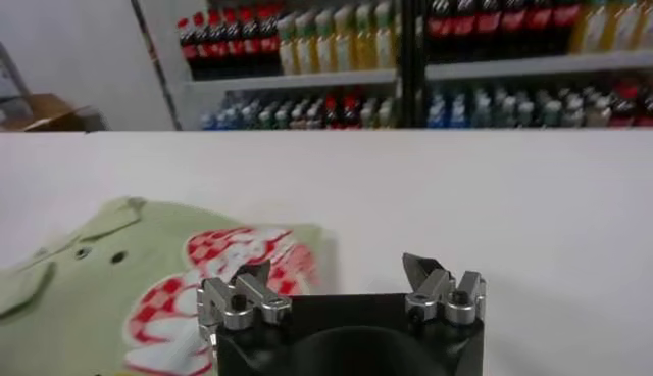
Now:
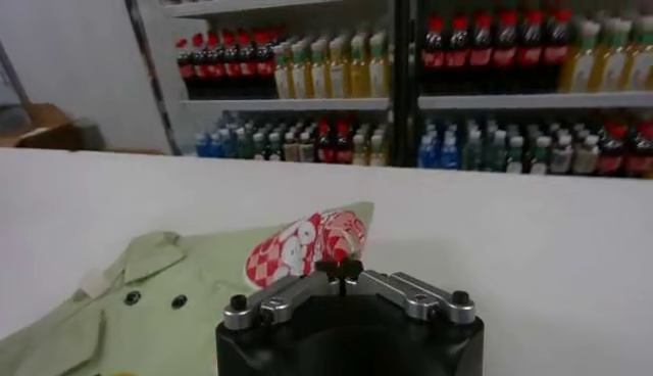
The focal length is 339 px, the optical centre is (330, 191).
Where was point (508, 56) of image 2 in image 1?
[517, 20]
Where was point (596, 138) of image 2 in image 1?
[607, 101]
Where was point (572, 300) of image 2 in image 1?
[605, 238]
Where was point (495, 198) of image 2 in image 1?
[518, 152]
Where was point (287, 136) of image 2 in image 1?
[293, 113]
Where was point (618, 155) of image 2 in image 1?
[630, 117]
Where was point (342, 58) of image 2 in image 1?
[347, 30]
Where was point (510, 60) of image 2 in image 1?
[519, 24]
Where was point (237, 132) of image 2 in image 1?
[243, 112]
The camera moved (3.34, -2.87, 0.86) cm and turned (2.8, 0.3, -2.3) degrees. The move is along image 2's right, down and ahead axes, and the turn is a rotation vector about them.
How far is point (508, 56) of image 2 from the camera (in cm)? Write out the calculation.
In image 1: (517, 20)
Lens distortion: small
Corrected for the turn = (517, 20) rotated by (-2.8, -0.3, 2.3) degrees = (517, 48)
Parallax in x = 517 - 508 = 9 px, too small to triangulate
Depth by eye ≈ 105.3 cm
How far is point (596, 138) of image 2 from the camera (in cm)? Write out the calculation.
In image 1: (607, 101)
Lens distortion: small
Corrected for the turn = (607, 101) rotated by (-2.8, -0.3, 2.3) degrees = (604, 130)
Parallax in x = 604 - 596 = 8 px, too small to triangulate
Depth by eye ≈ 108.8 cm
